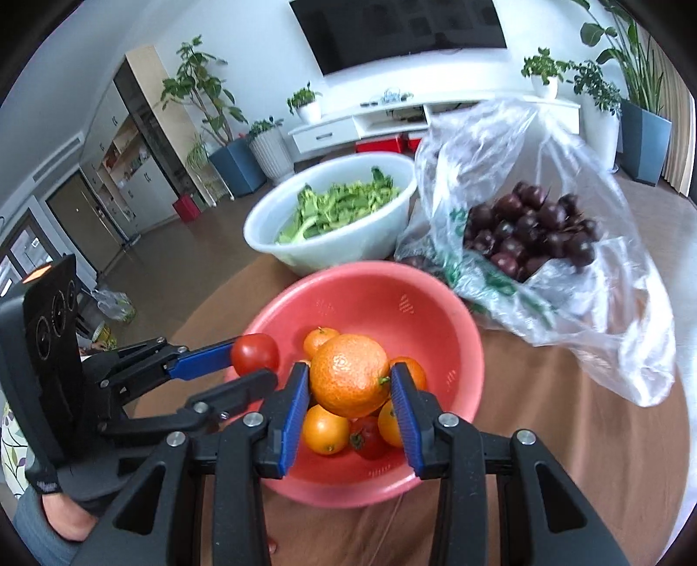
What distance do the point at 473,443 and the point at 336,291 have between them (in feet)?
0.638

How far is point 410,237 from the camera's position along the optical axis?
25.8 centimetres

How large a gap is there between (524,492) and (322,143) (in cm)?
206.7

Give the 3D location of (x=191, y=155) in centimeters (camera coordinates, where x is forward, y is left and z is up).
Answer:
(203.6, 159.1, 148.1)

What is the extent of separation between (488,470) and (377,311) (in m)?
0.188

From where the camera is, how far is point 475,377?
0.463 ft

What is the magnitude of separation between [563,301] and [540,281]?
0.085 feet

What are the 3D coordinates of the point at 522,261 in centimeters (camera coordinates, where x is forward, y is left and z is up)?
(20.6, -15.8, 3.7)

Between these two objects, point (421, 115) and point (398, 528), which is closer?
point (398, 528)

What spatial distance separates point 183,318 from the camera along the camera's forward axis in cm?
130.9

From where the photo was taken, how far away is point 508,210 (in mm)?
228

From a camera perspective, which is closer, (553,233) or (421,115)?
(553,233)

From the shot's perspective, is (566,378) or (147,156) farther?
(147,156)

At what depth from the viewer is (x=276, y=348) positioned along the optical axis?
15.8cm

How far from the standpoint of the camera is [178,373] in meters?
0.144

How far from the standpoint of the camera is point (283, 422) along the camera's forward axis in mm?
77

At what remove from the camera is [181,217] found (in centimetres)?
254.6

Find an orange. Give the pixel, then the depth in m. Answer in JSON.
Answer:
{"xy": [349, 374], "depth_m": 0.107}
